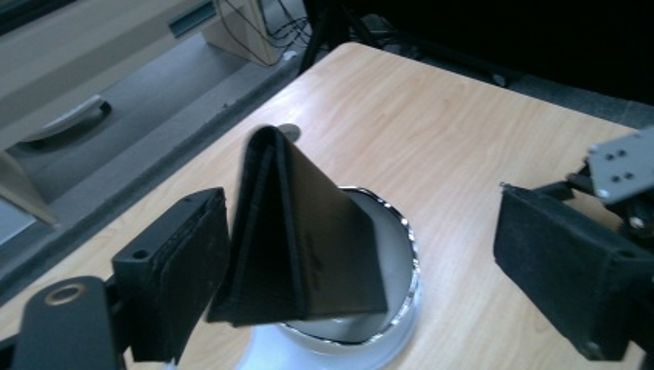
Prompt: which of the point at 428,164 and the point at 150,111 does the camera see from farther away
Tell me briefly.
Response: That's the point at 150,111.

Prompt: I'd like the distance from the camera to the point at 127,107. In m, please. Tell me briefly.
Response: Depth: 1.704 m.

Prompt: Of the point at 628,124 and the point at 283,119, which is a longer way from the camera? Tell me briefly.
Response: That would be the point at 628,124.

